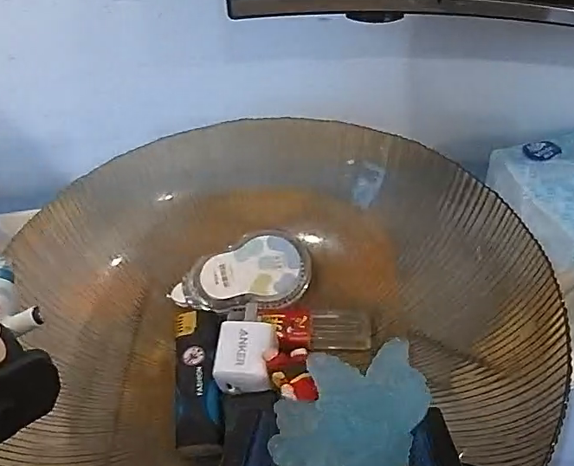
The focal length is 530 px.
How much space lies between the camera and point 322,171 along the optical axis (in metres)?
0.304

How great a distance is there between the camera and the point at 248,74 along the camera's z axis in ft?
1.141

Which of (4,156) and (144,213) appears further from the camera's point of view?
(4,156)

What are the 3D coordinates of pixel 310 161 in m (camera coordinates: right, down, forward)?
(0.013, -0.041, 0.305)

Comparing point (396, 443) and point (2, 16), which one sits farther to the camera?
point (2, 16)

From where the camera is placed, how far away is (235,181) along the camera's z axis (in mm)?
310

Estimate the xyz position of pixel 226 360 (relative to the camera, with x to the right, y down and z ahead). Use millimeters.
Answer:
(-29, 59, 245)

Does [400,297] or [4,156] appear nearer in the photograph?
[400,297]

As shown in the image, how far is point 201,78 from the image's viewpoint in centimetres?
35.0

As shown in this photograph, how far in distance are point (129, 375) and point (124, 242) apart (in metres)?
0.076

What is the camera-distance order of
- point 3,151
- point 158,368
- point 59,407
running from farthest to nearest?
point 3,151 → point 158,368 → point 59,407

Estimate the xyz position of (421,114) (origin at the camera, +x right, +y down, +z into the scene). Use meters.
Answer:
(0.094, -0.085, 0.366)

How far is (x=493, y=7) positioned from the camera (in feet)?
0.676

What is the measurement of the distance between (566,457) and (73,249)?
0.282 metres

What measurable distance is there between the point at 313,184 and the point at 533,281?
13.6 cm

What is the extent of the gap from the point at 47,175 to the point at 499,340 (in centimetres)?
35.1

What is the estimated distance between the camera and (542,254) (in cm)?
22.1

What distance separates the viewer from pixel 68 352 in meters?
0.264

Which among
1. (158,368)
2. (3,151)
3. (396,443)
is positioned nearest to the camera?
(396,443)

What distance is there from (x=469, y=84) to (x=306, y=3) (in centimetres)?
17.9

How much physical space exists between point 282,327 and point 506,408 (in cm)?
11.3

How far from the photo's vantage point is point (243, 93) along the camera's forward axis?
35.8cm

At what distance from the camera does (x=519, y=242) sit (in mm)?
234
